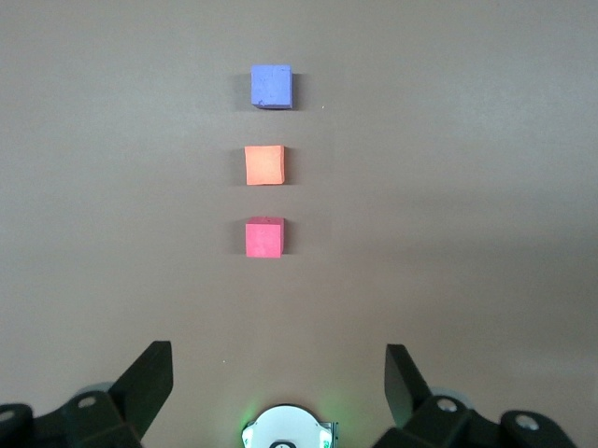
distance from camera to the orange block at <264, 161>?
Answer: About 58.4 cm.
teleop here, will the red-pink cube at <264, 231> fit between the pads at 10 cm open?
Answer: Yes.
Could you tell me whether the orange block at <264, 161> would fit into a gap 4 cm wide?
Answer: No.
Tell me the distance between the camera and the purple-blue cube at <271, 79>.
Answer: About 56.2 cm.
What's the purple-blue cube at <271, 79>'s width?
Answer: About 6.3 cm.
what is distance between the purple-blue cube at <271, 79> and the orange block at <264, 161>
Answer: About 12.6 cm.
